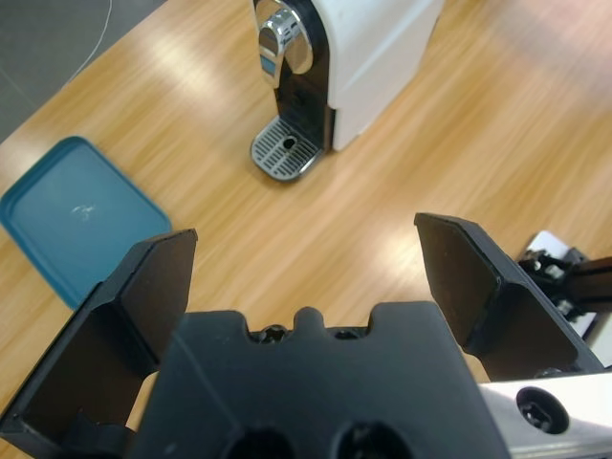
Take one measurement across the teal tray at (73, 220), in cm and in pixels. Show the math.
True size ≈ 17.3 cm
Opposite edges: (27, 258), (125, 177)
Size in pixels = sqrt((125 - 27)^2 + (258 - 177)^2) = 127 px
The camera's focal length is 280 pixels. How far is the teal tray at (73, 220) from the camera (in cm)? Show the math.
Depth = focal length * true size / size in pixels = 280 * 17.3 / 127 = 38.1 cm
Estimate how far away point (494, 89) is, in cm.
42.3
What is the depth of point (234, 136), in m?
0.419
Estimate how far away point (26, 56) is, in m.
1.457
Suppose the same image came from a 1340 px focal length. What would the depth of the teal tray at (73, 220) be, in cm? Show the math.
Depth = focal length * true size / size in pixels = 1340 * 17.3 / 127 = 182.5 cm
